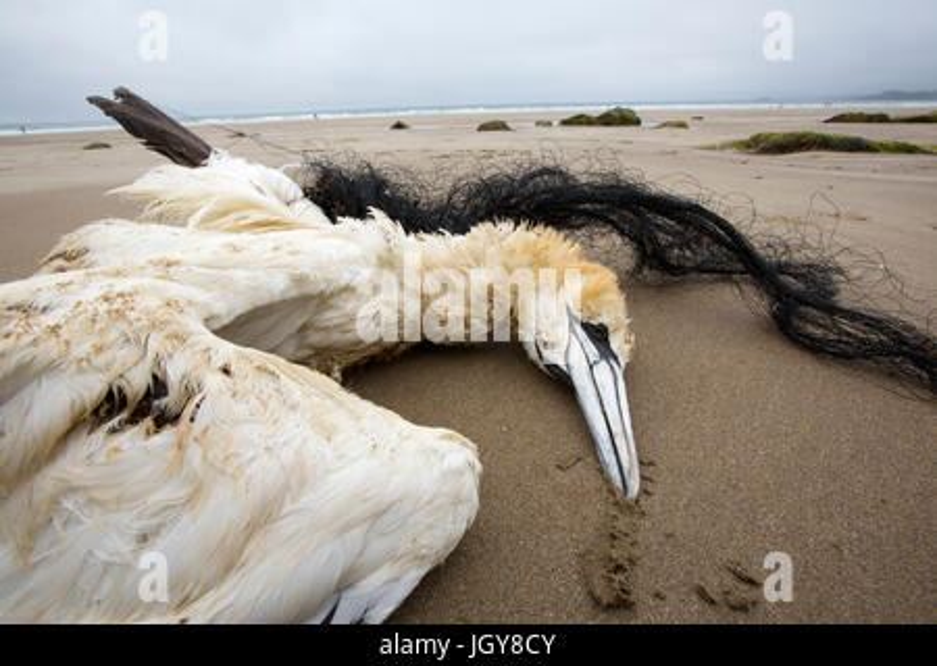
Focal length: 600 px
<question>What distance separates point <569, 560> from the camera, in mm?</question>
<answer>715mm.</answer>
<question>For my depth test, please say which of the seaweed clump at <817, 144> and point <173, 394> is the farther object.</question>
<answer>The seaweed clump at <817, 144> sits farther back.</answer>
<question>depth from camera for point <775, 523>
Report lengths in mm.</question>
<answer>Depth: 755mm.</answer>
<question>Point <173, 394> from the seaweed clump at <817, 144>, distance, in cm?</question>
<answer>They're about 392.3cm apart.</answer>
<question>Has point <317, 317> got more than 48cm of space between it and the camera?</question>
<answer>yep</answer>
